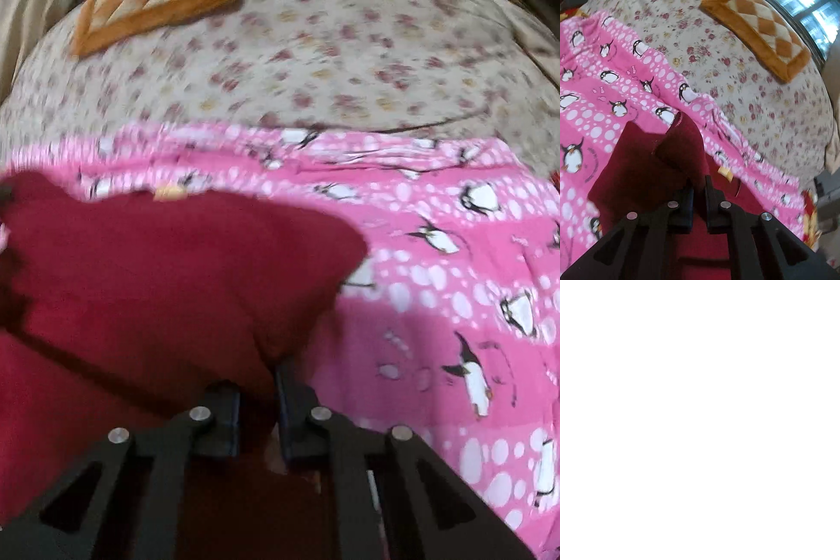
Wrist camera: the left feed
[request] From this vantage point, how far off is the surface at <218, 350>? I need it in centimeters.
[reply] 11.3 cm
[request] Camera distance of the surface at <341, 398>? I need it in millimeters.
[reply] 123 mm
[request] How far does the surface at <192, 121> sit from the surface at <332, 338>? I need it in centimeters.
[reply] 35.9 cm
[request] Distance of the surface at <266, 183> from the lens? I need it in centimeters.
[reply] 30.2 cm
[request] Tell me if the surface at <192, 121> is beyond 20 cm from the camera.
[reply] yes
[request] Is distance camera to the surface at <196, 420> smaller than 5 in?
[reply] yes
